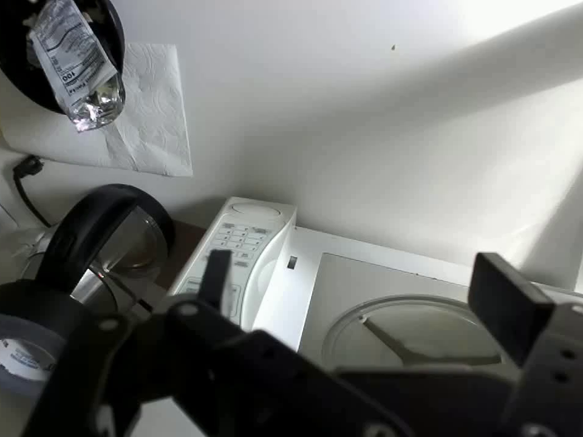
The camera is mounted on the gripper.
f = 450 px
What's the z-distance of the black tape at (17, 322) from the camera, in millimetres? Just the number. 446
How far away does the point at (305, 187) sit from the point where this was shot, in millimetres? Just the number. 610
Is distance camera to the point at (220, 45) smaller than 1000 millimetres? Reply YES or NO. YES
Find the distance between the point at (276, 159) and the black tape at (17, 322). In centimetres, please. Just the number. 35.5
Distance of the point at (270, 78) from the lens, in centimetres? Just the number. 53.6
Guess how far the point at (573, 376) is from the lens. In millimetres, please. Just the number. 88
